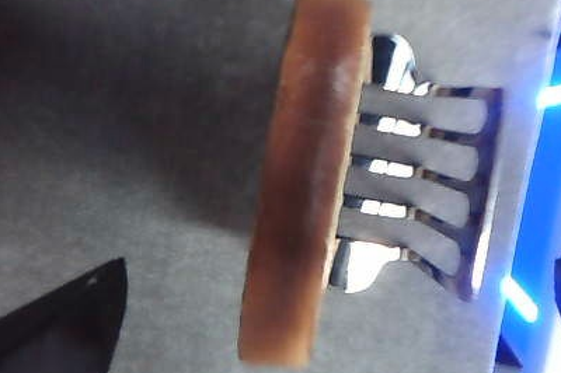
the rack near [422, 177] offset from the fingertips along pointing direction (mm) ... 162
lateral correction for the rack near [422, 177] ... right
